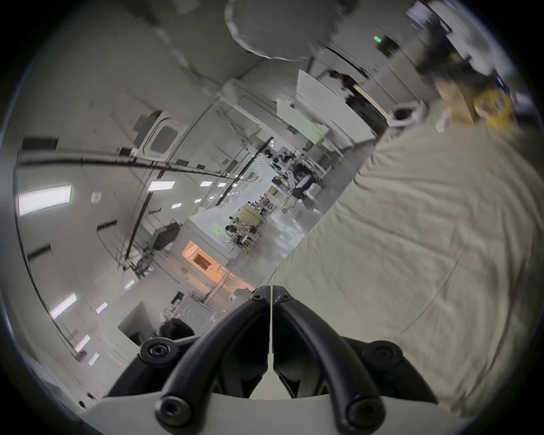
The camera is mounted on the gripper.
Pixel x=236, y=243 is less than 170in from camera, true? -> No
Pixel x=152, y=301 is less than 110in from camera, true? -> No
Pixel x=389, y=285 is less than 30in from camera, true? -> Yes
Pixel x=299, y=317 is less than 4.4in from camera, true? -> Yes
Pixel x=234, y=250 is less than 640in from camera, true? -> Yes
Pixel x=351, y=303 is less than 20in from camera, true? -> Yes
